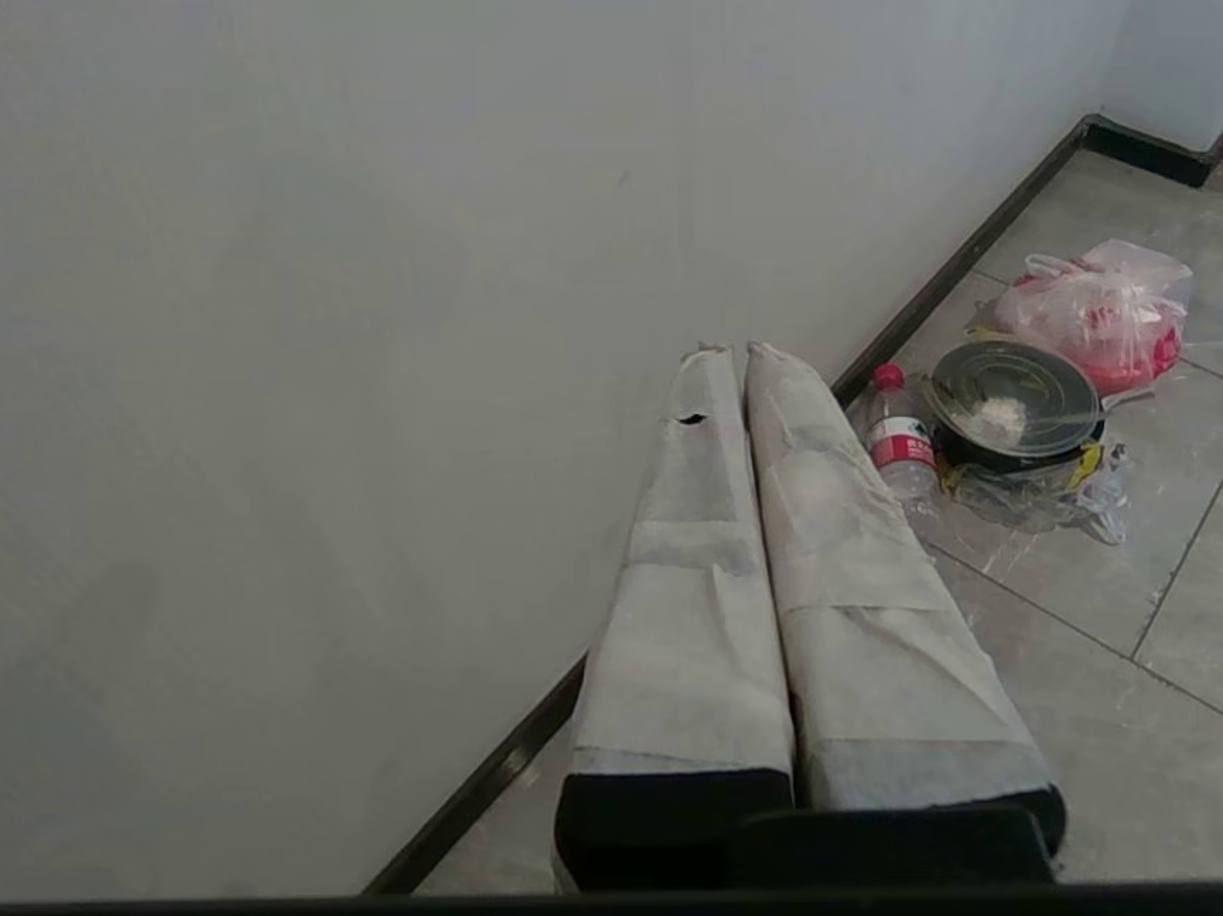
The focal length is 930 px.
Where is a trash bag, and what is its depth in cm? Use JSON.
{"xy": [1093, 310], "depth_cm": 99.7}
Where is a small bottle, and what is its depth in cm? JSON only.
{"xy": [899, 444], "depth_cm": 93.4}
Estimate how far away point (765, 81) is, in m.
0.60
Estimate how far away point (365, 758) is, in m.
0.60
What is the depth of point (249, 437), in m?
0.41
